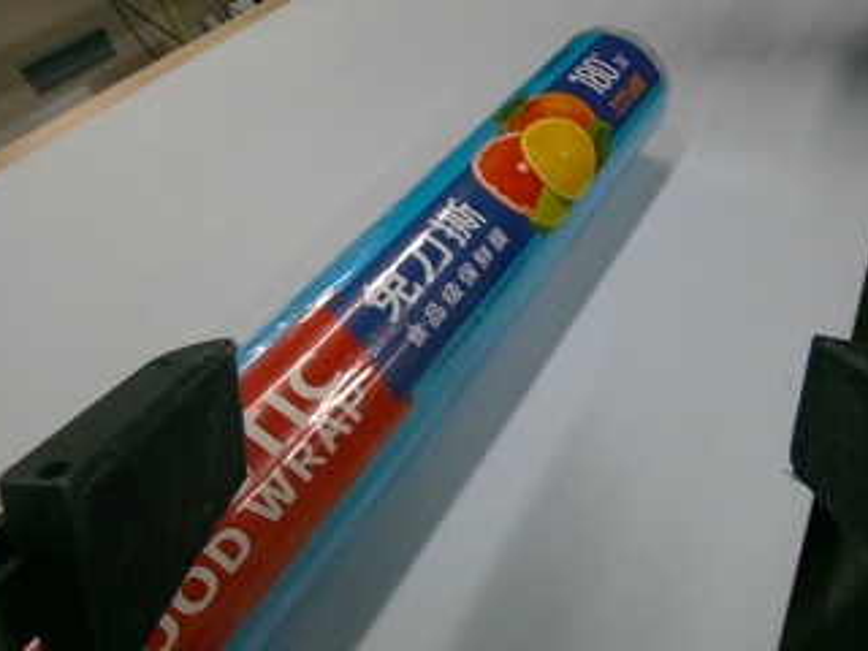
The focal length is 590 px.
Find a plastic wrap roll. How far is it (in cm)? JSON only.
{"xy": [362, 359], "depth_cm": 15.7}
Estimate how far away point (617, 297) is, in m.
0.222
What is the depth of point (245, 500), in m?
0.127
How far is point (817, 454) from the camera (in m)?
0.089
